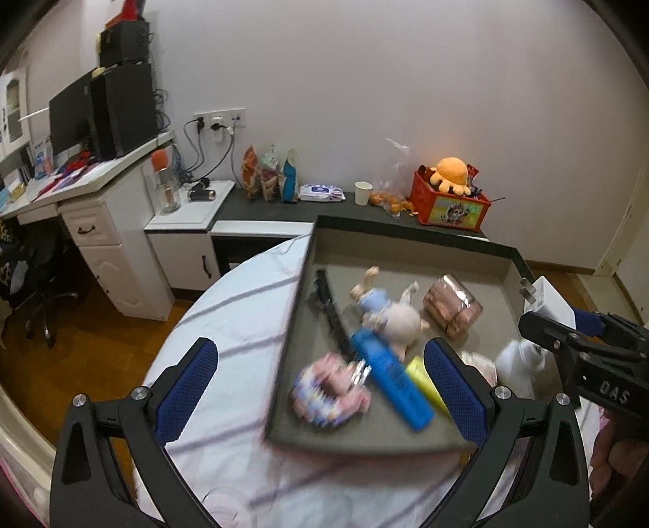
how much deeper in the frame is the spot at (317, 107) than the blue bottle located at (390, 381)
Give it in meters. How much farther the spot at (317, 107) is than the blue bottle located at (390, 381) from the camera: 0.695 m.
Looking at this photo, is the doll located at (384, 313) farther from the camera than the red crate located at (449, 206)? No.
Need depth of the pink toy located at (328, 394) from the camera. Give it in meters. In camera coordinates, the pink toy located at (328, 394) has a depth of 0.167 m.
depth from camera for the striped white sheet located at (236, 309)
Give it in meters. The scene depth at the striped white sheet located at (236, 309) is 0.247 m.
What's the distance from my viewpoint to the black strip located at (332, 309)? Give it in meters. Measured from the camera, the black strip located at (332, 309) is 0.232 m away.
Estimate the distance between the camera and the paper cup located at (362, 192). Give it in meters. Relative to the camera, the paper cup located at (362, 192) sits at a depth of 1.021 m.
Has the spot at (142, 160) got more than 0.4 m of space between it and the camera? Yes.
